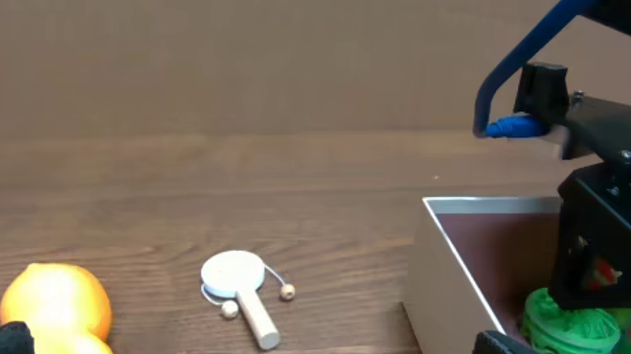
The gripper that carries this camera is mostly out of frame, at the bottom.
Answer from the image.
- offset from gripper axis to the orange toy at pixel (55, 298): left 12 cm and down 10 cm
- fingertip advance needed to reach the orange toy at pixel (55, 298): 14 cm
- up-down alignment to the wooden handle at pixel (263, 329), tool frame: down 14 cm
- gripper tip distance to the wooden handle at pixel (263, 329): 21 cm
